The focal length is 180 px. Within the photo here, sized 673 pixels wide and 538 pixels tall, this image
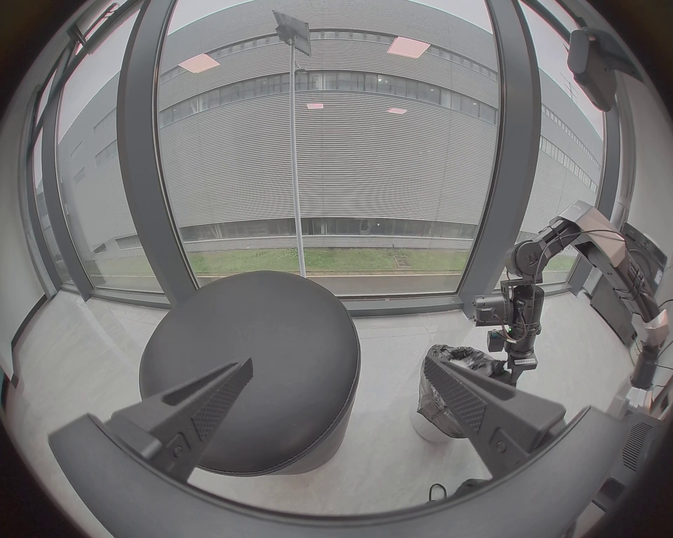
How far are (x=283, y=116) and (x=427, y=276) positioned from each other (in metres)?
0.88

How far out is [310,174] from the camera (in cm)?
59.3

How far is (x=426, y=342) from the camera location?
2.255 feet

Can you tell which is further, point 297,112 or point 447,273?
point 447,273

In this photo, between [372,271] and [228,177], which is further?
[372,271]

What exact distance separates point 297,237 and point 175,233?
576 mm

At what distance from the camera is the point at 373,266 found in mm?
788

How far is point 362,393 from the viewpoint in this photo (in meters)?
0.53

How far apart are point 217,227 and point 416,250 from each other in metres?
0.86

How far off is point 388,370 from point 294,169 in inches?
30.92

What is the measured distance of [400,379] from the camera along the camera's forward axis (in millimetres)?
563

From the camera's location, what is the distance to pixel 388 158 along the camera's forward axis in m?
0.57

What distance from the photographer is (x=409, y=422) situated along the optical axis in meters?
0.43

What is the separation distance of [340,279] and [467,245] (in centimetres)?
62.0

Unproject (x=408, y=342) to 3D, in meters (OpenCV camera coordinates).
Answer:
(0.297, 0.299, 0.697)

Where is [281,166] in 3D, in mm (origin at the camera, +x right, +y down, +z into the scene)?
(-190, -363, 571)

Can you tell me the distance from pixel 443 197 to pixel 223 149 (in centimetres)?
85.8

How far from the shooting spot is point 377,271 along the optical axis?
2.640 feet

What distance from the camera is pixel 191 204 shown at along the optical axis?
615 mm

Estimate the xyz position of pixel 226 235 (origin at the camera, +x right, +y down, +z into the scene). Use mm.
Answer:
(-467, -146, 698)
